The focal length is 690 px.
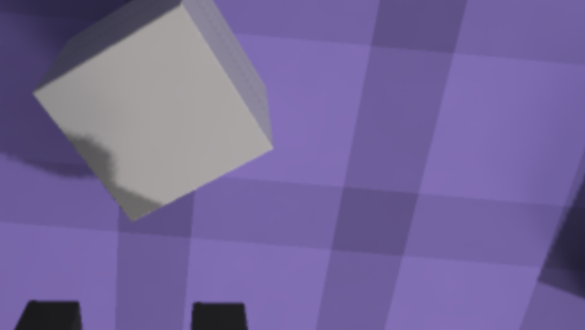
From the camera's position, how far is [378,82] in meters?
0.174

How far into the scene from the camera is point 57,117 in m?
0.134

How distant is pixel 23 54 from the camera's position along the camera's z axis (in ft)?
0.533

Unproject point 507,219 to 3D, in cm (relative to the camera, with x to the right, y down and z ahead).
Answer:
(5.8, 1.5, 19.6)

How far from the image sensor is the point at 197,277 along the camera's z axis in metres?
0.198

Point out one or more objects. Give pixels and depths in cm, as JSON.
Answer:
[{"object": "block", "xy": [158, 96], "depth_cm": 13.4}]

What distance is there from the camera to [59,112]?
0.437ft

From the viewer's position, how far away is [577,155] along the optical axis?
0.618 ft

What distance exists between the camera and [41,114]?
6.71 inches

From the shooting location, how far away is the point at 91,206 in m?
0.184
